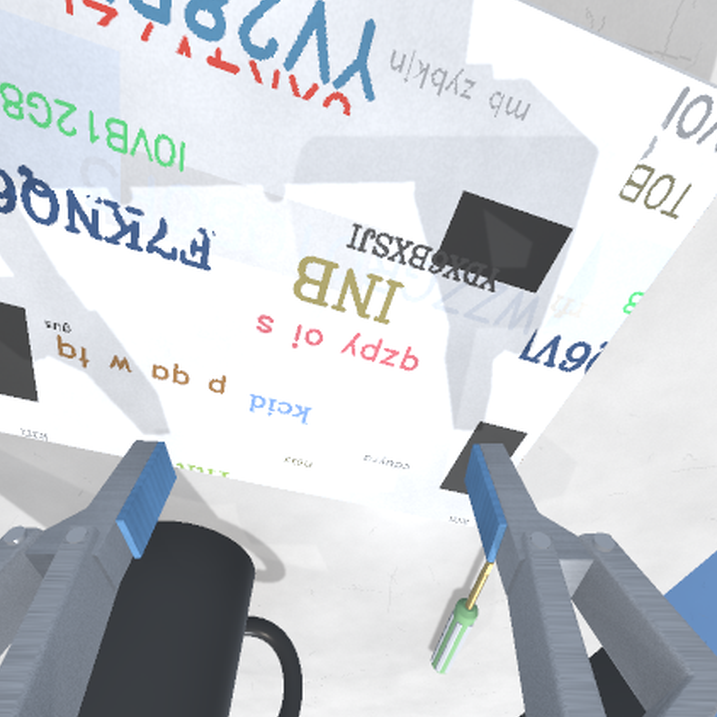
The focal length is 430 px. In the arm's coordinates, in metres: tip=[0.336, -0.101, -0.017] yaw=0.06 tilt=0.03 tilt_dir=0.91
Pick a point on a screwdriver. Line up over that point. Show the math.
Screwdriver: at (459, 626)
Spot straight below the gripper: (320, 437)
Gap right in the picture ~ 0.076 m
Gap up in the picture ~ -0.155 m
Picture right, in the arm's axes = (cos(yaw), sin(yaw)) = (cos(0.06), sin(0.06)) = (0.998, 0.060)
Picture up, in the arm's axes = (-sin(yaw), cos(yaw)) = (-0.060, 0.998)
Move = gap right * picture right + gap up * picture up = 0.076 * (0.998, 0.060) + (-0.155) * (-0.060, 0.998) = (0.085, -0.150) m
Target = tip + move = (0.336, -0.101) + (0.085, -0.150) = (0.421, -0.251) m
Distance to move = sqrt(0.085**2 + (-0.150)**2) = 0.172 m
Lined up already (within 0.02 m)? 0.172 >= 0.02, so no
